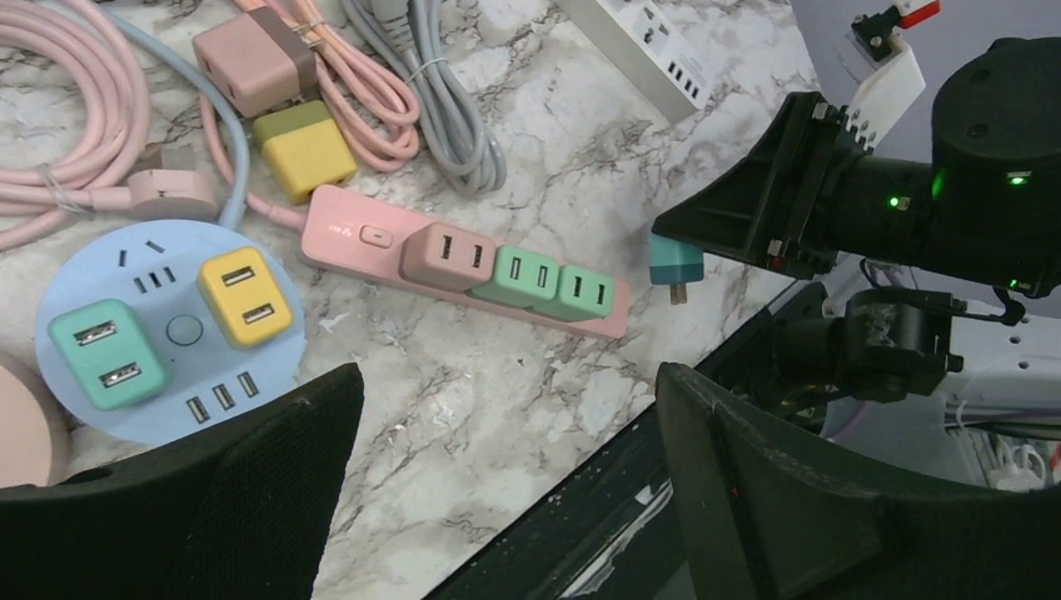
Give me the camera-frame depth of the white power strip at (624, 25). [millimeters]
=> about 429 millimeters
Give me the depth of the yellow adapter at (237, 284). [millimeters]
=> about 230 millimeters
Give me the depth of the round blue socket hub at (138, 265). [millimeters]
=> about 249 millimeters
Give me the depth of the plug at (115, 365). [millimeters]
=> about 205 millimeters
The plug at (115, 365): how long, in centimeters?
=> about 4.0 centimeters
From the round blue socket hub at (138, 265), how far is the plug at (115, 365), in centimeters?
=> about 6.5 centimeters
